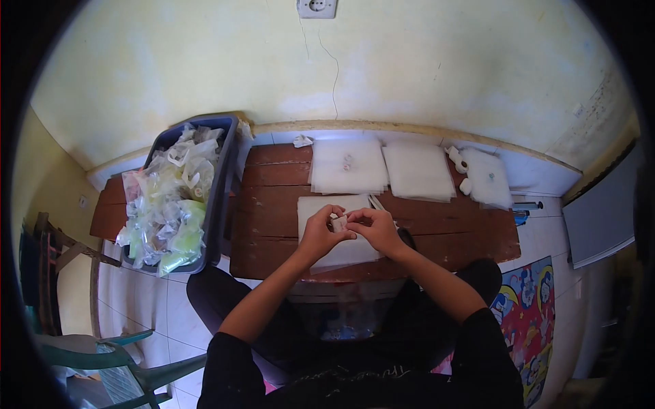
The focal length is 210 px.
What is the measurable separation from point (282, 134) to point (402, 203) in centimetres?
43.9

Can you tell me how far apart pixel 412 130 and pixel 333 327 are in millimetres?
781

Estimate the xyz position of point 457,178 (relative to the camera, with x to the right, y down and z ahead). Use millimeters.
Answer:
(431, -118, 614)

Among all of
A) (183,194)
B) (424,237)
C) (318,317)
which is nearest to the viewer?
(183,194)

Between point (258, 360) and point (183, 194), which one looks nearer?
point (258, 360)

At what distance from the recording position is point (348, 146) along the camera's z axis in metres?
0.651

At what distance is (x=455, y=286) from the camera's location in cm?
33.1

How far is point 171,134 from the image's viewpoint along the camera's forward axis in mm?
525

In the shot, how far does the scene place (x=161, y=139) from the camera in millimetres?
525

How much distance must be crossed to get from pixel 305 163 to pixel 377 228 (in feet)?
1.132

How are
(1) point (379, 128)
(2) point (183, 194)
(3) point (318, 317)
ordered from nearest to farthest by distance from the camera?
(2) point (183, 194), (1) point (379, 128), (3) point (318, 317)

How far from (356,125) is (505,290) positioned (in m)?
1.089

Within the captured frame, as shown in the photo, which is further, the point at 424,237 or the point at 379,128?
the point at 379,128

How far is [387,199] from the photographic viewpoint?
589 mm

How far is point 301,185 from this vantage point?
1.990ft

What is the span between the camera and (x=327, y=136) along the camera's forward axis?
2.131ft

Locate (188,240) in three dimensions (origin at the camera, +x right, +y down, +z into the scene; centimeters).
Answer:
(-31.3, 6.1, 38.1)

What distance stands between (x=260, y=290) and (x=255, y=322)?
0.069 meters

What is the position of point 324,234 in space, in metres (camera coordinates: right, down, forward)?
(-0.011, 0.041, 0.402)

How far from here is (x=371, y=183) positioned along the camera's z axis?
1.968 feet

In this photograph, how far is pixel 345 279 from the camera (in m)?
0.512

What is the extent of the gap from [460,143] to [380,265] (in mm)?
556
